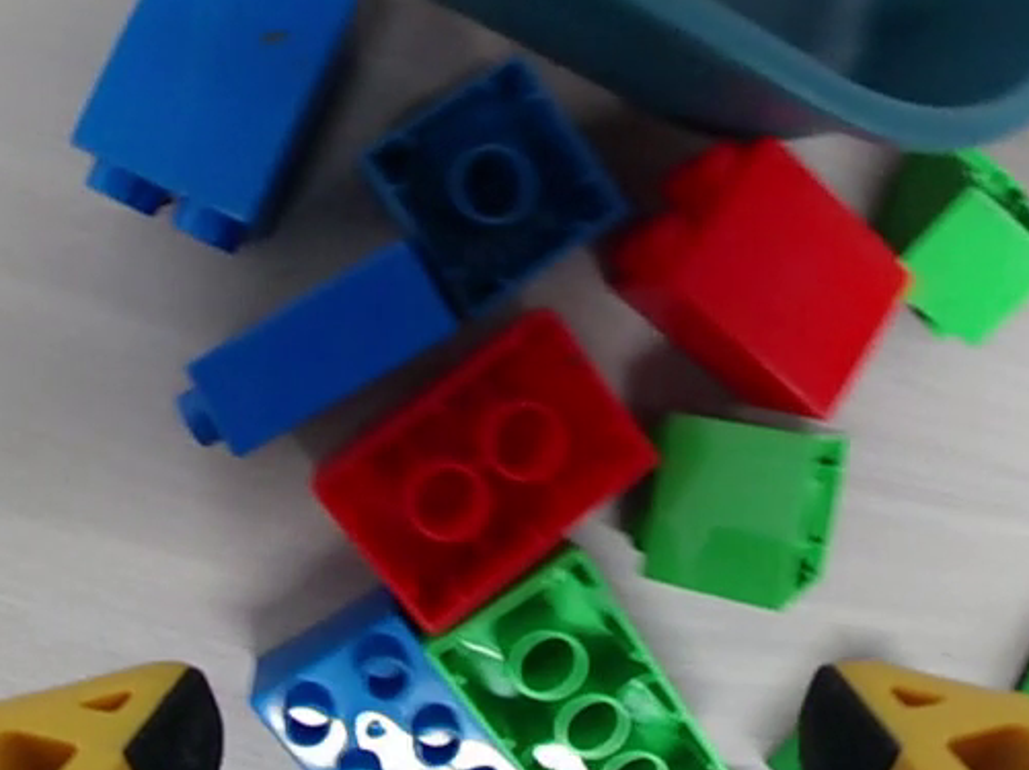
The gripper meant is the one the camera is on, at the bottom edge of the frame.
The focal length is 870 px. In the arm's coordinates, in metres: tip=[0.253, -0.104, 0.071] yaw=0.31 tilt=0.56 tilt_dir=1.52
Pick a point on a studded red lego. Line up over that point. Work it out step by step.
Studded red lego: at (469, 481)
Spot straight below the gripper: (433, 625)
Error right in the picture: about 0.006 m
Error up in the picture: about 0.023 m
Picture right, in the arm's axes = (cos(yaw), sin(yaw)) = (cos(0.31), sin(0.31)) = (0.952, 0.305)
Picture up, in the arm's axes = (-sin(yaw), cos(yaw)) = (-0.305, 0.952)
Move = error right * picture right + error up * picture up = 0.006 * (0.952, 0.305) + 0.023 * (-0.305, 0.952) = (-0.001, 0.024) m
Goal = tip + move = (0.253, -0.104) + (-0.001, 0.024) = (0.252, -0.080) m
Length of the move = sqrt((-0.001)^2 + 0.024^2) = 0.024 m
Lined up to begin with (within 0.02 m)? 0.024 >= 0.02, so no
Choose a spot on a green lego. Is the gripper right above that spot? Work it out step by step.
Green lego: at (549, 664)
Spot straight below the gripper: (433, 625)
Error right in the picture: about 0.021 m
Error up in the picture: about -0.011 m
Picture right, in the arm's axes = (cos(yaw), sin(yaw)) = (cos(0.31), sin(0.31)) = (0.952, 0.305)
Picture up, in the arm's axes = (-sin(yaw), cos(yaw)) = (-0.305, 0.952)
Move = error right * picture right + error up * picture up = 0.021 * (0.952, 0.305) + (-0.011) * (-0.305, 0.952) = (0.023, -0.004) m
Goal = tip + move = (0.253, -0.104) + (0.023, -0.004) = (0.276, -0.108) m
Length of the move = sqrt(0.023^2 + (-0.004)^2) = 0.023 m
Lined up (within 0.02 m)? 0.023 >= 0.02, so no
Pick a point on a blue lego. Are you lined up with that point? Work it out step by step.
Blue lego: at (202, 109)
Spot straight below the gripper: (433, 625)
Error right in the picture: about -0.036 m
Error up in the picture: about 0.079 m
Picture right, in the arm's axes = (cos(yaw), sin(yaw)) = (cos(0.31), sin(0.31)) = (0.952, 0.305)
Picture up, in the arm's axes = (-sin(yaw), cos(yaw)) = (-0.305, 0.952)
Move = error right * picture right + error up * picture up = -0.036 * (0.952, 0.305) + 0.079 * (-0.305, 0.952) = (-0.058, 0.064) m
Goal = tip + move = (0.253, -0.104) + (-0.058, 0.064) = (0.195, -0.040) m
Length of the move = sqrt((-0.058)^2 + 0.064^2) = 0.086 m
Lined up (within 0.02 m)? 0.086 >= 0.02, so no
